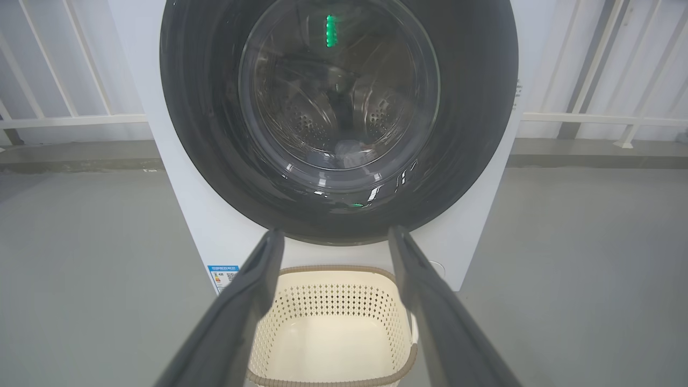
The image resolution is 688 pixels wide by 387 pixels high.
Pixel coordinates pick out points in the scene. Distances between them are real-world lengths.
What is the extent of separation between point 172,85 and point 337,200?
287 mm

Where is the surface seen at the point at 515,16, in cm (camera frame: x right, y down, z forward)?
(22.9, -22.8, 33.8)

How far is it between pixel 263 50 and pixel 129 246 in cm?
72.0

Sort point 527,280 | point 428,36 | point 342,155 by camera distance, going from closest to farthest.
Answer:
point 428,36 → point 342,155 → point 527,280

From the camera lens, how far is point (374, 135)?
0.44 m

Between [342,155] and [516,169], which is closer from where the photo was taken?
[342,155]

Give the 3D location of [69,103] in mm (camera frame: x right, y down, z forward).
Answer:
(-1154, -356, 1047)

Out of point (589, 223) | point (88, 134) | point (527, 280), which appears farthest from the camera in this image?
point (88, 134)

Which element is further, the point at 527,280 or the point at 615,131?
the point at 615,131

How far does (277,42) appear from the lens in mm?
364

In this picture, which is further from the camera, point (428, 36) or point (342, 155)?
point (342, 155)

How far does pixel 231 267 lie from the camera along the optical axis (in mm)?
539

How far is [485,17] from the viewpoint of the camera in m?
0.30

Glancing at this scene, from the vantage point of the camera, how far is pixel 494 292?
624 mm

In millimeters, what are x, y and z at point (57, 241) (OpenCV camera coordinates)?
(-858, 161, 744)

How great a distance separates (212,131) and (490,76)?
391 millimetres

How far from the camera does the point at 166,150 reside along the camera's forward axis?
0.41 meters

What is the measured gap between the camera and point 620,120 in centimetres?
124.5

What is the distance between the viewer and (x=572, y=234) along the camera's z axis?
0.81 meters

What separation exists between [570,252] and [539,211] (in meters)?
0.23

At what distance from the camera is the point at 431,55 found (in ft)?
1.13

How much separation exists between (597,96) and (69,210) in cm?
226.1

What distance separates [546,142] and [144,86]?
5.479ft
